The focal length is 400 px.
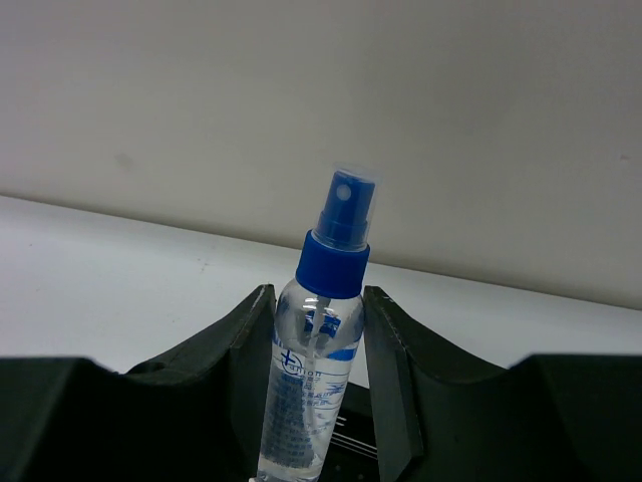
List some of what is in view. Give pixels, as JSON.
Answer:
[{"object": "clear blue-capped bottle", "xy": [319, 351]}]

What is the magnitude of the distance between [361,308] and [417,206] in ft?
0.811

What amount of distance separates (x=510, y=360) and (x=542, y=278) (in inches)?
3.94

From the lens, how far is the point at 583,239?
0.361m

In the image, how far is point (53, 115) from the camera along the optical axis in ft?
1.185

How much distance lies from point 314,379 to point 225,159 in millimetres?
272

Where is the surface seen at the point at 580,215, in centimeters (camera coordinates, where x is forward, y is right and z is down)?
(34.0, 22.9, -2.1)

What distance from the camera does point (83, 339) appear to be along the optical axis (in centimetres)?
36.3

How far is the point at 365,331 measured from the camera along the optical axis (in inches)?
5.10

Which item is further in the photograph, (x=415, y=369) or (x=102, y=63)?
(x=102, y=63)

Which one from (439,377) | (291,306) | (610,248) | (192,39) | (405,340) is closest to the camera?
(439,377)

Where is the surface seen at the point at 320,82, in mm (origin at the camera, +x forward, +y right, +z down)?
(290, 2, -115)

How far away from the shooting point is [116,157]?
15.27 inches

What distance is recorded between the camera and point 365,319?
0.426 ft

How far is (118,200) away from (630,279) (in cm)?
54.4

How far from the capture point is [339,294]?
0.425ft

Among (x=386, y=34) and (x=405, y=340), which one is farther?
(x=386, y=34)

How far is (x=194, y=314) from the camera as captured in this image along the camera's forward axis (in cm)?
38.5
